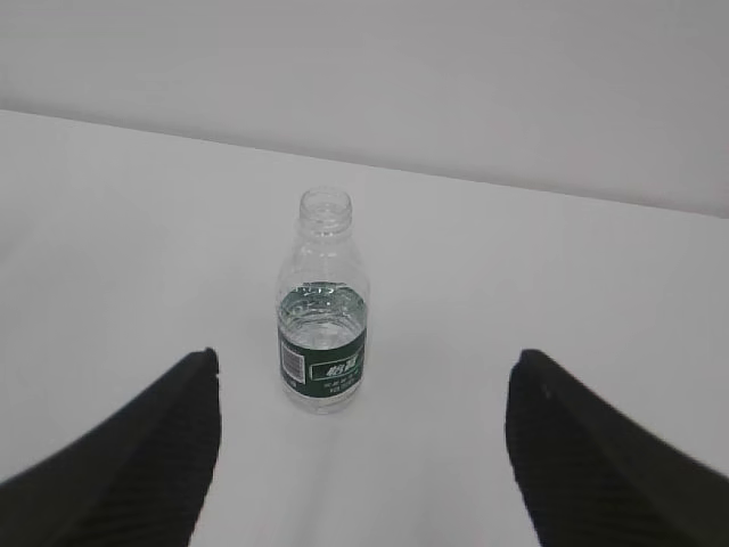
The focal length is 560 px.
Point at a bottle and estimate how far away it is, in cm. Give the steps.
Location: (322, 291)
Edges: (276, 297), (367, 302)
Span in pixels = √((367 - 276)² + (302 - 297)²) = 91 px
Physical span ≈ 5.7 cm
Depth = focal length × physical span / span in pixels = 560 × 5.7 / 91 = 35.1 cm
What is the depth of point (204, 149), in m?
0.640
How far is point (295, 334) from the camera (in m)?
0.348
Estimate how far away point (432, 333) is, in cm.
46.3
